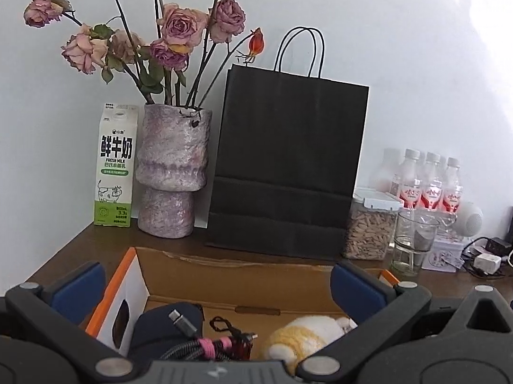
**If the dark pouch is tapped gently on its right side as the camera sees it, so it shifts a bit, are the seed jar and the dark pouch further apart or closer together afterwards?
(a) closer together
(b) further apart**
(b)

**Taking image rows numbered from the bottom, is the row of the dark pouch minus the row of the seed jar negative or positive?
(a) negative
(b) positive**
(a)

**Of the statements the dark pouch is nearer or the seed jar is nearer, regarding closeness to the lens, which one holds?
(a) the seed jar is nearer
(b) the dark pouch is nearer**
(b)

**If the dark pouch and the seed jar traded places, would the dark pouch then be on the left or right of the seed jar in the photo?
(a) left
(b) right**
(b)

